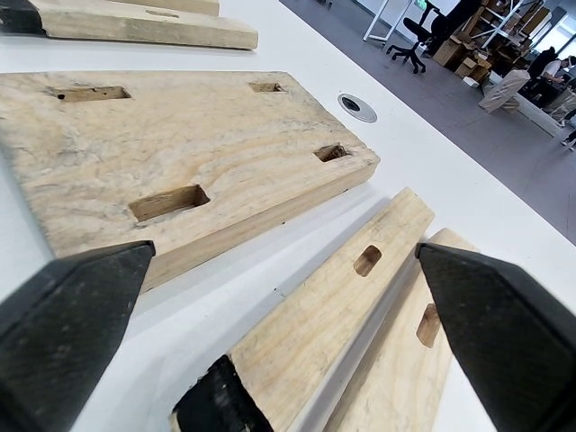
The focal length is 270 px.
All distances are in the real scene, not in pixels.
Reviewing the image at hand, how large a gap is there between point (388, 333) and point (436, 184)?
23.0cm

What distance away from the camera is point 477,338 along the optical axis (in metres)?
0.066

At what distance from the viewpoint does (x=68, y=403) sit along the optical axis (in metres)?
0.056

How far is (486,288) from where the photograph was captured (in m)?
0.064

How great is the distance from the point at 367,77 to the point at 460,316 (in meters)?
0.471

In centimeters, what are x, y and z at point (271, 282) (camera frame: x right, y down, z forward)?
(-0.9, 2.9, 15.3)

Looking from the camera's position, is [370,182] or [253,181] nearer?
[253,181]

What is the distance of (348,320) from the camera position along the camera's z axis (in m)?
0.134

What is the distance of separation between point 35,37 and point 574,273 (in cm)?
56.7

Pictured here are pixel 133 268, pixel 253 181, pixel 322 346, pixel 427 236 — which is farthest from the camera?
pixel 427 236

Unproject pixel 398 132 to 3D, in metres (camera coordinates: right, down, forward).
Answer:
(0.146, -0.129, 0.359)

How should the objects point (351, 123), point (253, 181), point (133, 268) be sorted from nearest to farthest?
point (133, 268), point (253, 181), point (351, 123)

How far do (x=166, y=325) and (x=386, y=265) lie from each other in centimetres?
12.6

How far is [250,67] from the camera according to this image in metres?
0.305

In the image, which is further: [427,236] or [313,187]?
[427,236]

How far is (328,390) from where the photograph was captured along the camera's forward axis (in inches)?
5.09

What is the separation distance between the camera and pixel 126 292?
7.7 centimetres

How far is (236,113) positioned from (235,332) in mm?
149

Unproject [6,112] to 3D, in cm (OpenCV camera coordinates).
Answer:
(-13.2, -5.6, 12.6)

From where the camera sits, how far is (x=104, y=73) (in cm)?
16.9

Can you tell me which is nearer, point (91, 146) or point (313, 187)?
point (91, 146)

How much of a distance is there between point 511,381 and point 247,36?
37.6cm

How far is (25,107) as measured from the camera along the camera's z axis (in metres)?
0.132
